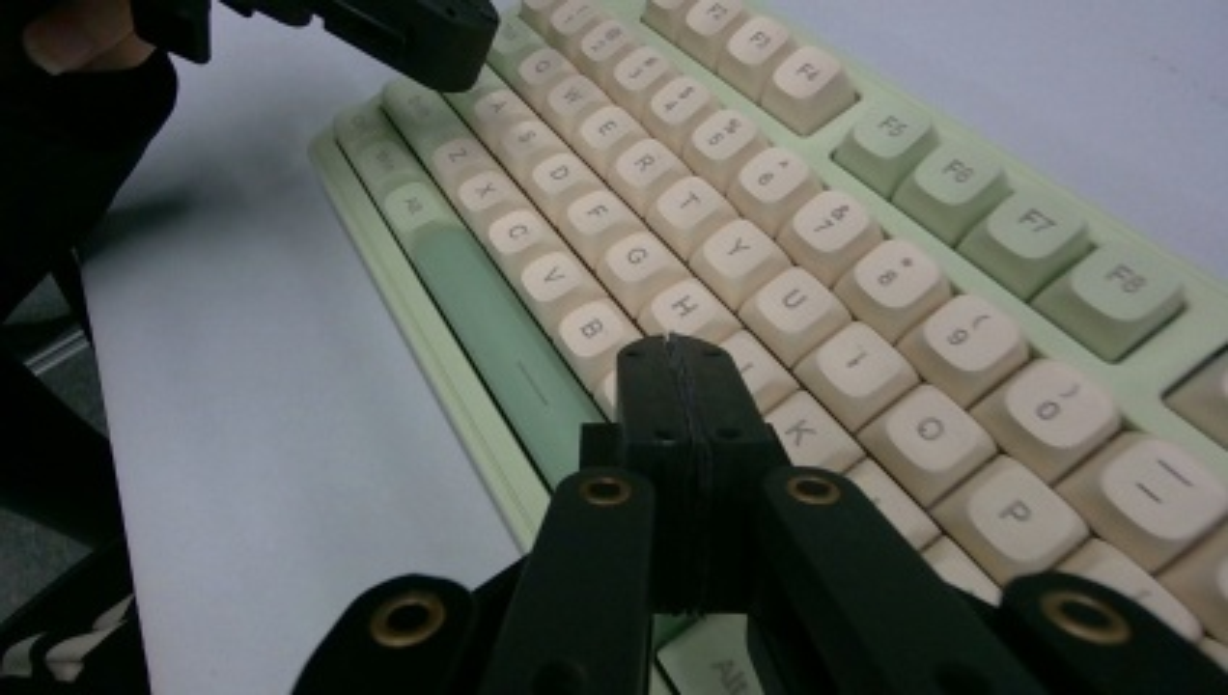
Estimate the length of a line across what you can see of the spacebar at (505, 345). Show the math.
Real size: about 1.7 cm
Edges: (475, 364), (537, 326)
Size in the image = sqrt((537 - 475)^2 + (364 - 326)^2) = 73 px
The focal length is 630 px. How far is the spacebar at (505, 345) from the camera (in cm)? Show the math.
Depth = focal length * real size / size in the image = 630 * 1.7 / 73 = 14.7 cm
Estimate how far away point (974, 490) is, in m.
0.11
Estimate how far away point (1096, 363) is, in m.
0.12
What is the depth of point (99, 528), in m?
0.42
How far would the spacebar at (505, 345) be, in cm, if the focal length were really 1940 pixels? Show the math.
Depth = focal length * real size / size in the image = 1940 * 1.7 / 73 = 45.2 cm
